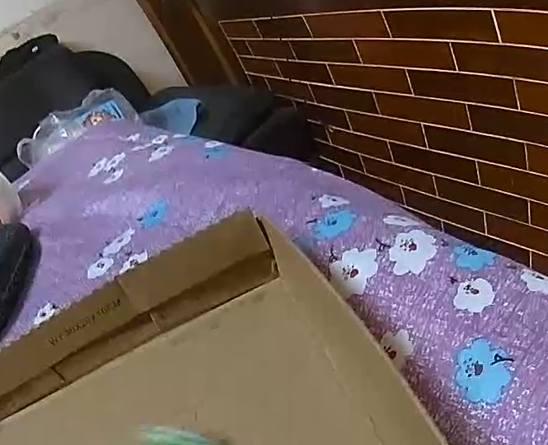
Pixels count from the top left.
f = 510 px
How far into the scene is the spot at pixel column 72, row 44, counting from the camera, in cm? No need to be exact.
158
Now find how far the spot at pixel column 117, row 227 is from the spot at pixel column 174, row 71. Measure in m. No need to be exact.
1.53
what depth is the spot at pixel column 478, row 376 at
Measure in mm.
164
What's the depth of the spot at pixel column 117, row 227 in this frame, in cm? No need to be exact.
35
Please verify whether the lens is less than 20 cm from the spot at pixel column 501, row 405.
yes
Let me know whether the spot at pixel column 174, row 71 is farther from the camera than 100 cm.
yes
